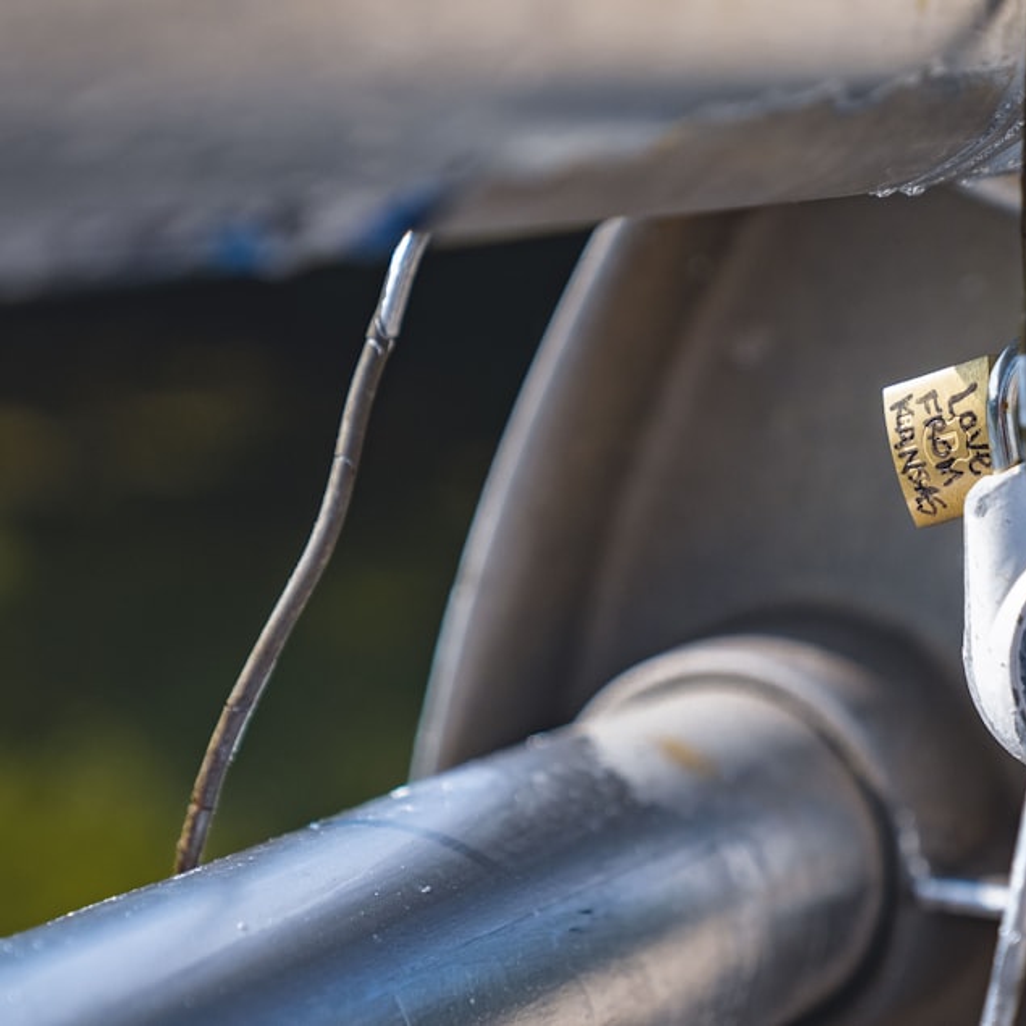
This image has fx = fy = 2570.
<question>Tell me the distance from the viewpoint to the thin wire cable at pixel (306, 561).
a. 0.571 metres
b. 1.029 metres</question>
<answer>a</answer>
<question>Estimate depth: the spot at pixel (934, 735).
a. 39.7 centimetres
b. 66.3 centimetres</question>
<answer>b</answer>
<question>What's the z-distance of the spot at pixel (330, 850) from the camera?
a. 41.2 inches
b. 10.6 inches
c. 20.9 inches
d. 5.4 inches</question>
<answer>c</answer>
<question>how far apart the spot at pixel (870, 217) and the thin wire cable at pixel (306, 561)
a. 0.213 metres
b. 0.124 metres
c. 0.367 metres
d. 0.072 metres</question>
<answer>a</answer>
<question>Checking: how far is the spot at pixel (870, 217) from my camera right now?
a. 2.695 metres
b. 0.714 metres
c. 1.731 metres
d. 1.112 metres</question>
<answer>b</answer>
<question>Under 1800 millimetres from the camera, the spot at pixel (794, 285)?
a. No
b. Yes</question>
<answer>b</answer>
